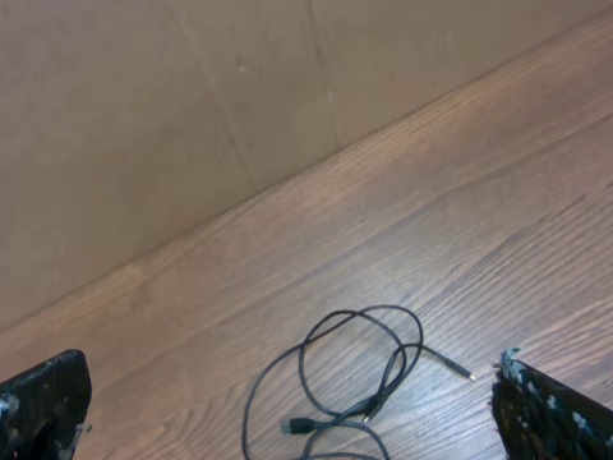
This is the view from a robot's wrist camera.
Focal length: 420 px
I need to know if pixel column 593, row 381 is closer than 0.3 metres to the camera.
No.
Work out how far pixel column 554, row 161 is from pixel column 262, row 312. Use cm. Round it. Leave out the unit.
47
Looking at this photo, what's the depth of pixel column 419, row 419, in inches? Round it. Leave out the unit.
19
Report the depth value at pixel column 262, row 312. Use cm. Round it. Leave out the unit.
58
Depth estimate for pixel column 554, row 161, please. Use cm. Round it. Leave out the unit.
60
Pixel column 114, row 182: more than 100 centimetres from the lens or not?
No.
